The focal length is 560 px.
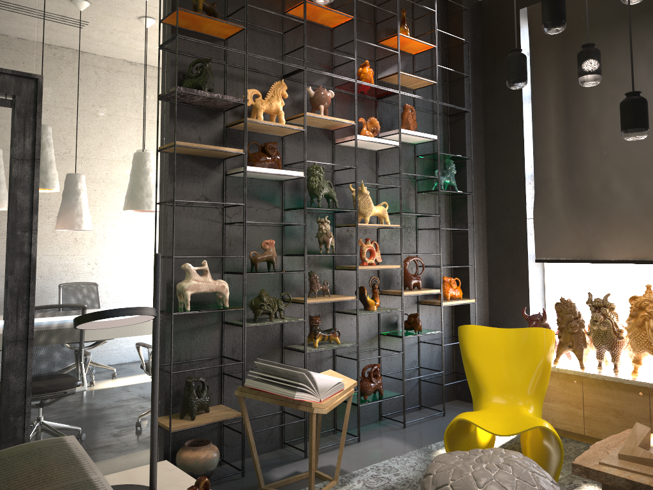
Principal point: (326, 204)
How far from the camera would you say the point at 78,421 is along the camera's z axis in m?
3.26

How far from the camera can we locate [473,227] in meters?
5.27

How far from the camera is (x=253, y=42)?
4136mm

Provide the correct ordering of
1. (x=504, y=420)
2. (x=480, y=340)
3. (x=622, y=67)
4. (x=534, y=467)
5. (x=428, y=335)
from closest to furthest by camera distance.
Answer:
(x=534, y=467) → (x=504, y=420) → (x=480, y=340) → (x=622, y=67) → (x=428, y=335)

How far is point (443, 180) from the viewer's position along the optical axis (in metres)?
5.15

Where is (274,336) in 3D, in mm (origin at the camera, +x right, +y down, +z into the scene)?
(-376, 958, 4083)

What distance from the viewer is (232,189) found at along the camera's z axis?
394cm

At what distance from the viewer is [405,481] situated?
3456 mm

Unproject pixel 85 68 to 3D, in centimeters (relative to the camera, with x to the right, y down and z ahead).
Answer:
(-146, -82, 342)

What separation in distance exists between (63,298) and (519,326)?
153 inches

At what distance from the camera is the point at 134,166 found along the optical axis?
357 cm

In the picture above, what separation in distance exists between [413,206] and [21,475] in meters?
4.23

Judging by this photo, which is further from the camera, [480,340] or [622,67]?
[622,67]

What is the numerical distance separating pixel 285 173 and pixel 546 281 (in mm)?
2914

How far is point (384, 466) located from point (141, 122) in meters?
2.74

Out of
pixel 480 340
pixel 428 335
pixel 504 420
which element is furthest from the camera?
pixel 428 335

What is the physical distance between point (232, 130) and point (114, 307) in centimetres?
141

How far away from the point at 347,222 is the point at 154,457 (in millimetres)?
3305

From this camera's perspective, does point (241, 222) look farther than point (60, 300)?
Yes

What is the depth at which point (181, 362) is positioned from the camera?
11.8 feet

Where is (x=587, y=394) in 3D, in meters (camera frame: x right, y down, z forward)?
(1.90, 1.39, 4.10)

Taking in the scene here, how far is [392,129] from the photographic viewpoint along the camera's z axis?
5035mm

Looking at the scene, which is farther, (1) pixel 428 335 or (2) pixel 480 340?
(1) pixel 428 335
